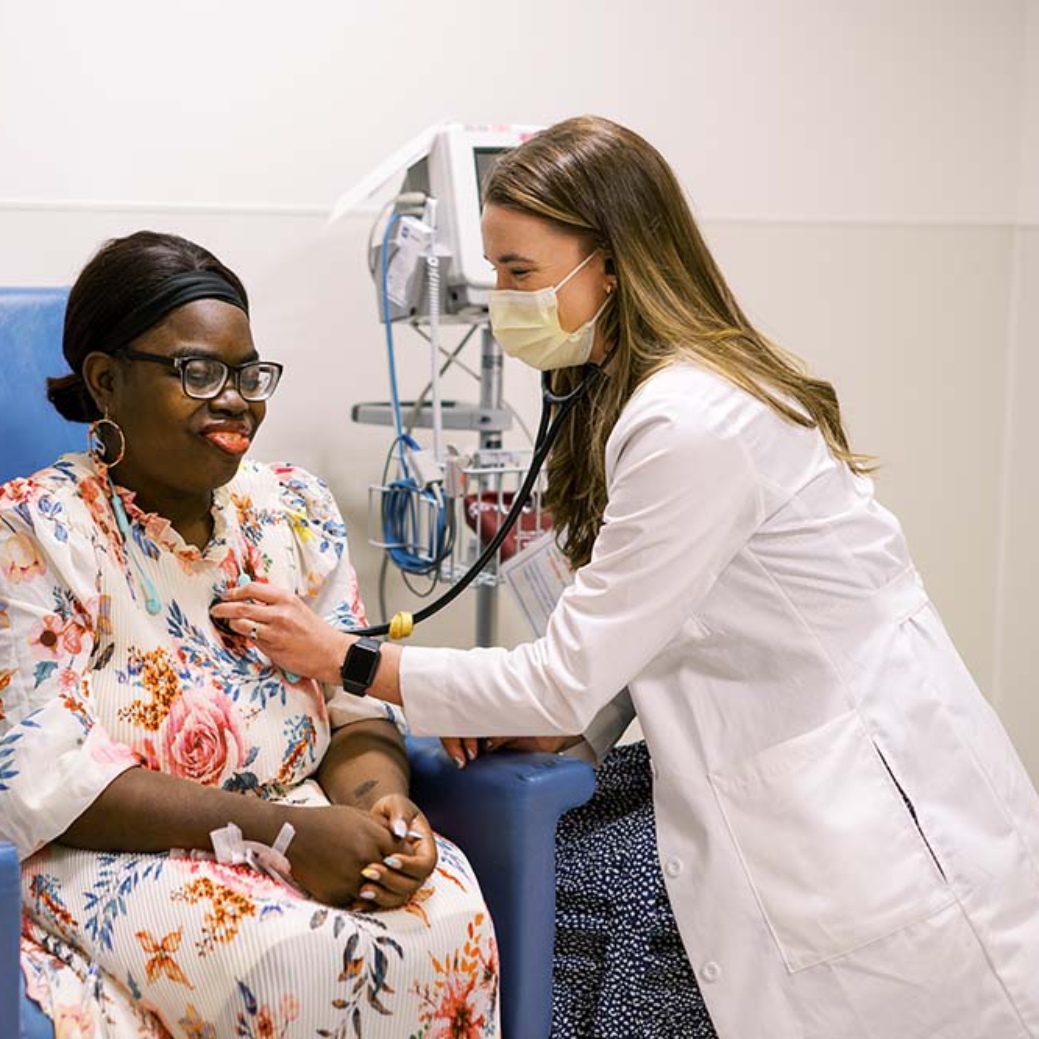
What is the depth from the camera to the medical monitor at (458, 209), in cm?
235.4
